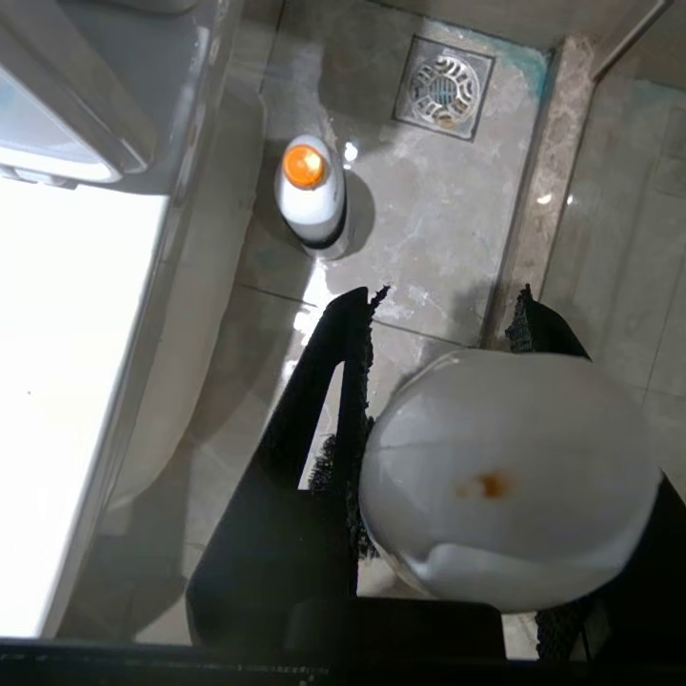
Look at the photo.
Hey, how wide's the square metal drain grate (mm)? Leave out the unit. Answer: 101
